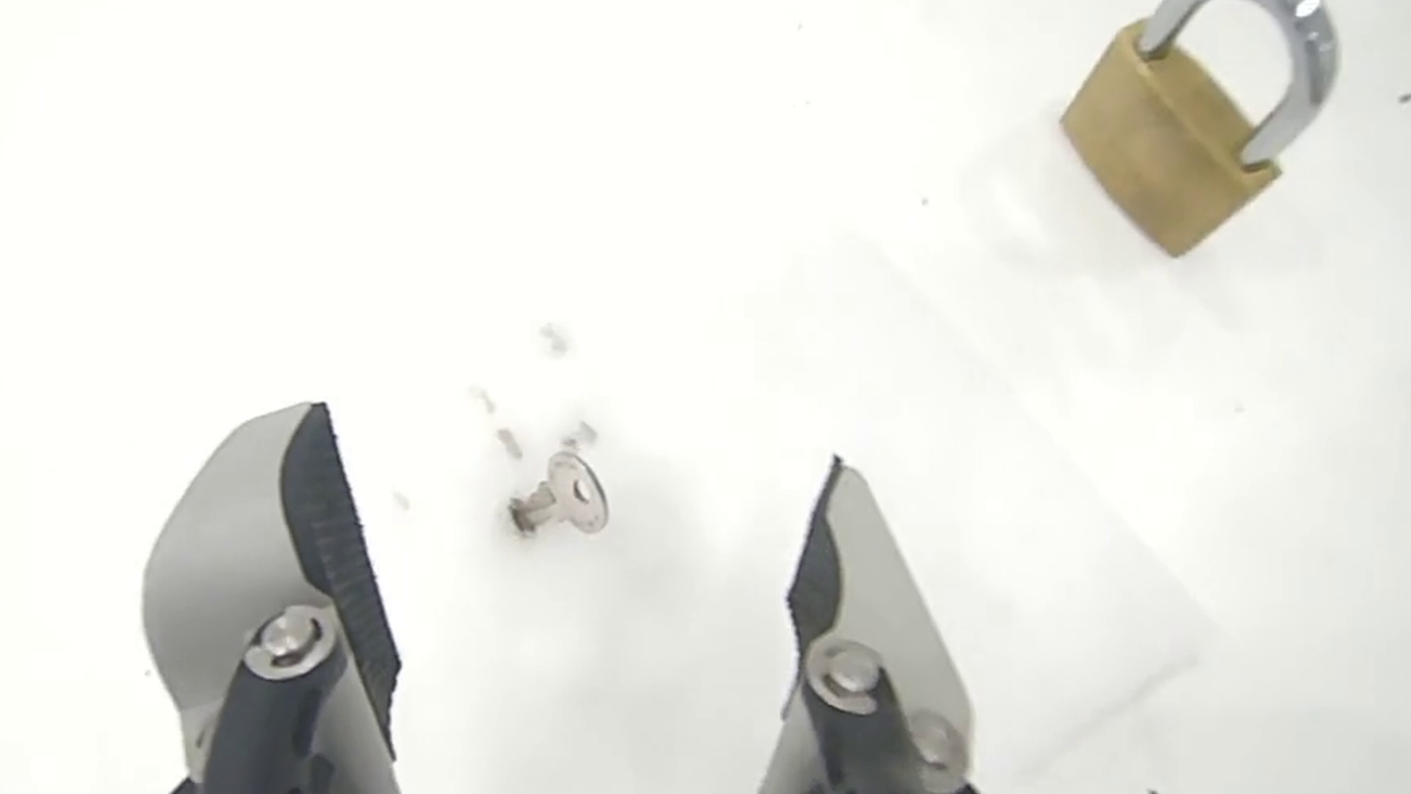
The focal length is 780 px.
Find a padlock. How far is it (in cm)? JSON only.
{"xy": [1163, 137], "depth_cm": 16.4}
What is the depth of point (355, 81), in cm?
22.6
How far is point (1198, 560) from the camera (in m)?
0.168
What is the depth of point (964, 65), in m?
0.196
